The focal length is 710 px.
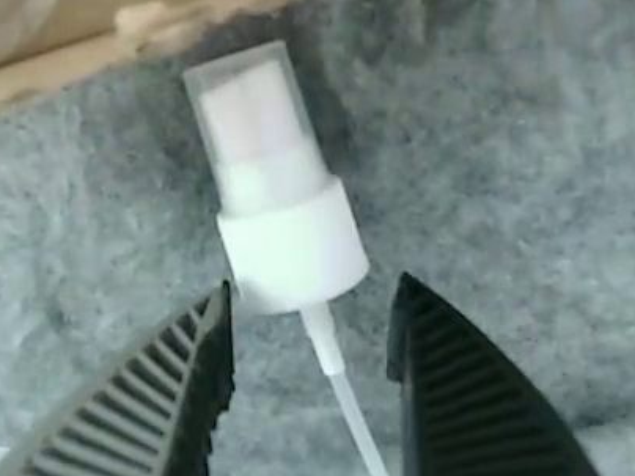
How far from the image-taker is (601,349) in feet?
0.442

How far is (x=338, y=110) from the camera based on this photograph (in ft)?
0.397

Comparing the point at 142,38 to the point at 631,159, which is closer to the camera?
the point at 142,38

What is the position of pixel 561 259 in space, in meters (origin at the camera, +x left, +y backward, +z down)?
(-0.044, -0.129, 0.004)

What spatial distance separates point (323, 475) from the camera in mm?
142

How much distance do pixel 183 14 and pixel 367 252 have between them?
6.7cm

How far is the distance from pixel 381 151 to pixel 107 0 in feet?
0.170

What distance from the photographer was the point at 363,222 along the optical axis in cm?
12.7

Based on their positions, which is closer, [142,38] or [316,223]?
[142,38]

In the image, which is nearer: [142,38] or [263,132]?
[142,38]

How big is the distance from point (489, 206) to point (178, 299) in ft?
0.194

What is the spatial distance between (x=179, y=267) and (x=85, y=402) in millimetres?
36

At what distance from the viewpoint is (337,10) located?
116 mm

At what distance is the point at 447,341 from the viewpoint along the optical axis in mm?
111

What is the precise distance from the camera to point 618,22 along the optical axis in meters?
0.117

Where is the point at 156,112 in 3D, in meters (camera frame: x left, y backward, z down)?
(0.028, -0.121, -0.022)

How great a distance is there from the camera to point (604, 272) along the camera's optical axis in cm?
13.0

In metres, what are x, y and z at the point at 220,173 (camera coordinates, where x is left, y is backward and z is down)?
(0.016, -0.116, -0.011)

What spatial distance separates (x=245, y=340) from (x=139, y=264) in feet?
0.080

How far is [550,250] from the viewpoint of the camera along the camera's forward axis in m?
0.129
